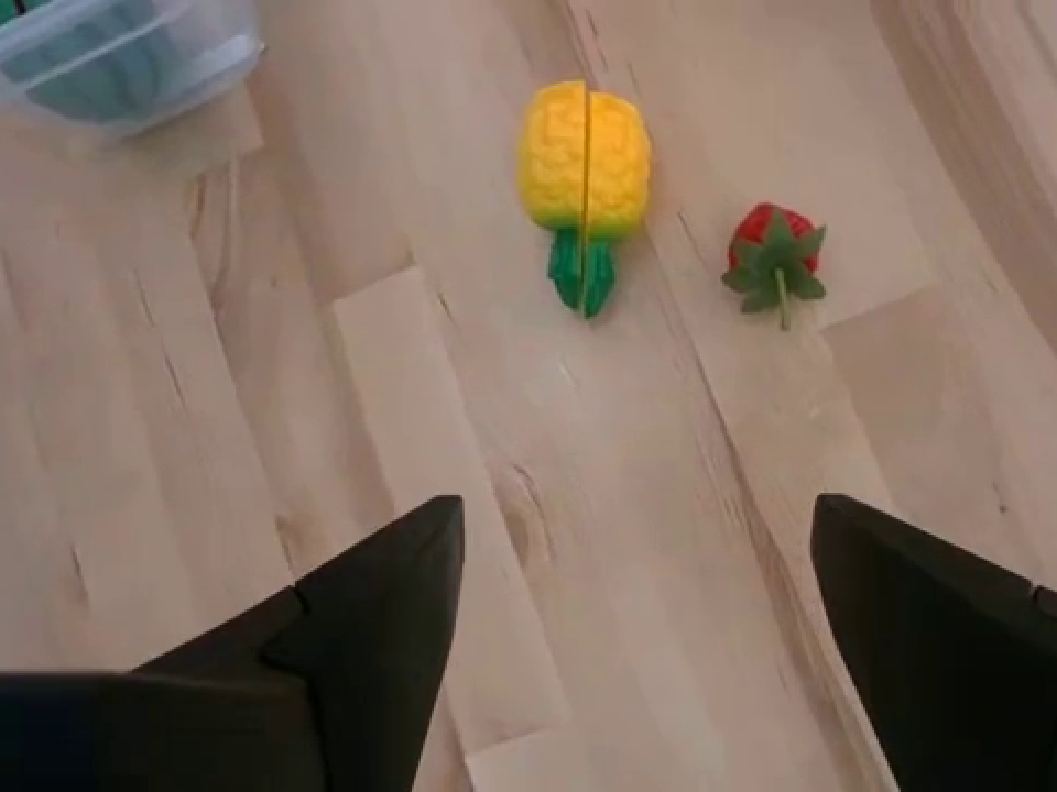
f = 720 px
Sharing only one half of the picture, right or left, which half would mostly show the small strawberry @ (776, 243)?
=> Right
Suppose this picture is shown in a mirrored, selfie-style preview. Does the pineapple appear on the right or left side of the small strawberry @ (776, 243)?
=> Right
